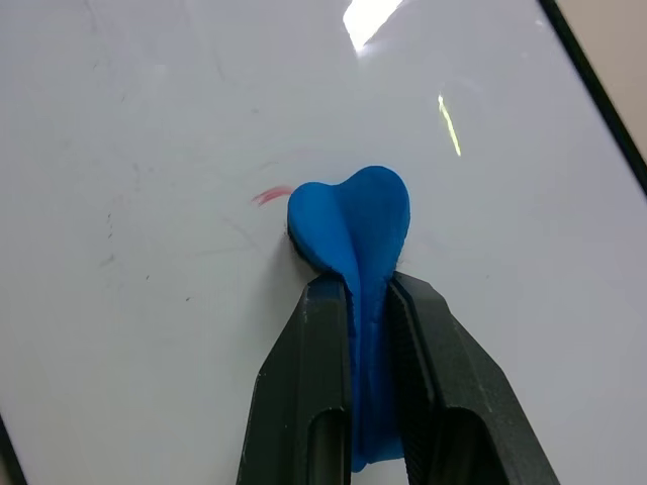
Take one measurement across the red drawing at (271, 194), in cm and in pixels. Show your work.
Physical size ≈ 1.3 cm
Edge pixels: (253, 201), (294, 186)
Size in pixels = √((294 − 253)² + (201 − 186)²) = 44 px
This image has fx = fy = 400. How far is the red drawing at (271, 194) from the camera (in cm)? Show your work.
Distance from the camera = focal length × physical size / size in pixels = 400 × 1.3 / 44 = 11.8 cm
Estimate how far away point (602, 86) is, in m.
0.132
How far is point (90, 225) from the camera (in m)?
0.120
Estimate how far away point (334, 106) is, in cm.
12.4
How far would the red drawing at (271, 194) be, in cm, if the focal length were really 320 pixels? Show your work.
Distance from the camera = focal length × physical size / size in pixels = 320 × 1.3 / 44 = 9.5 cm
